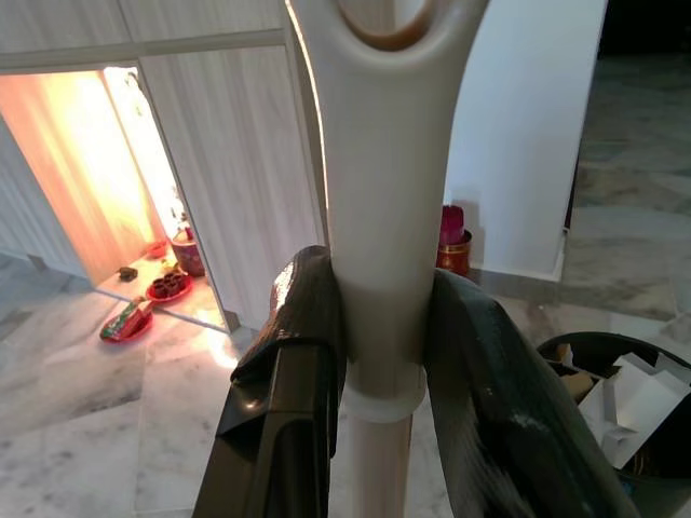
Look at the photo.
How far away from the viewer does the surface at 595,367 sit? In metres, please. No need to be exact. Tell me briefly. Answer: In camera coordinates, the surface at 595,367 has a depth of 0.81 m.
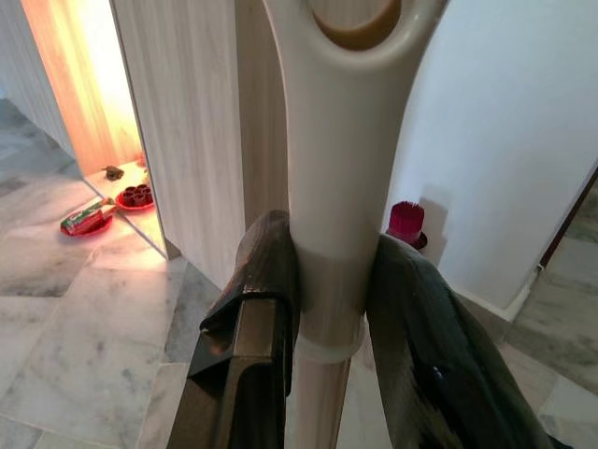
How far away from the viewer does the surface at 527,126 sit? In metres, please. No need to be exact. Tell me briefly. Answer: In camera coordinates, the surface at 527,126 has a depth of 0.76 m.
